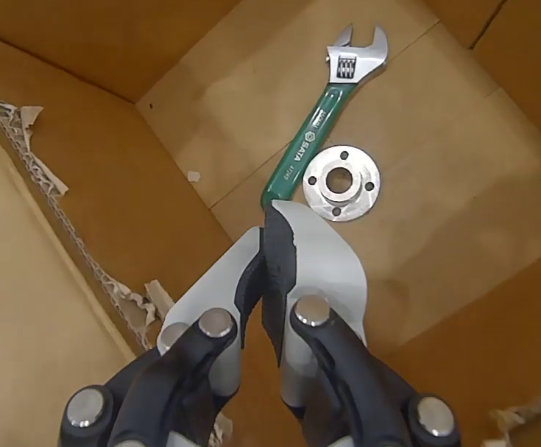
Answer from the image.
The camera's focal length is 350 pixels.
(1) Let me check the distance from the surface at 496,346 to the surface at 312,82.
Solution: I get 21.2 cm.
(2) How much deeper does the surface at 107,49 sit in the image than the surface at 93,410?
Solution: Estimated 17.4 cm.
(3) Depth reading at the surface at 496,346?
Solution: Estimated at 17.9 cm.
